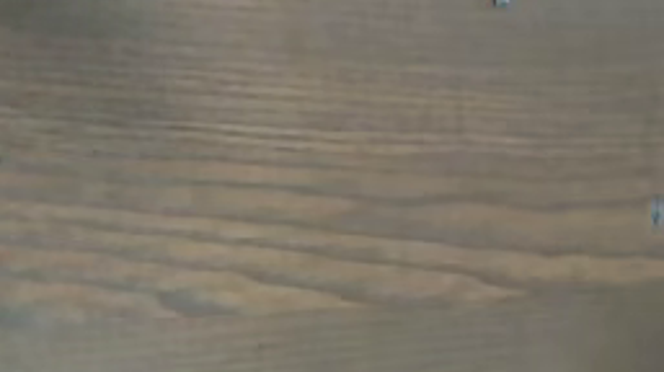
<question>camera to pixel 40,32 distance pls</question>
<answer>approx. 14.8 in</answer>
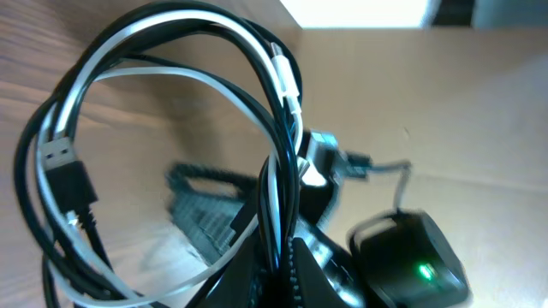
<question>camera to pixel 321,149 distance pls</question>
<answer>approx. 8.1 in</answer>
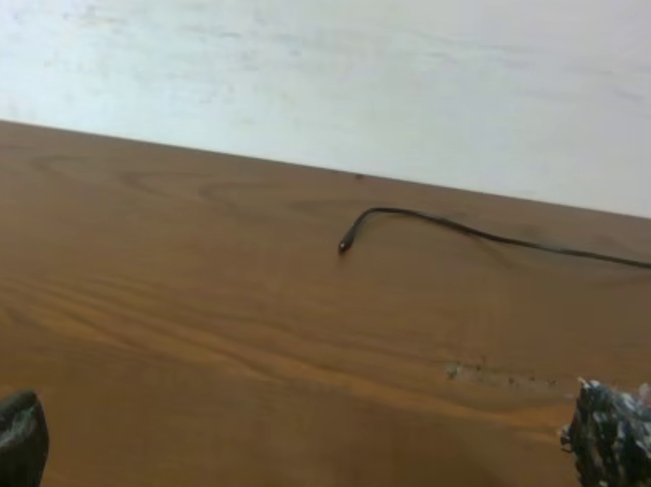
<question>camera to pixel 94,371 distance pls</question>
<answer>approx. 12.6 in</answer>
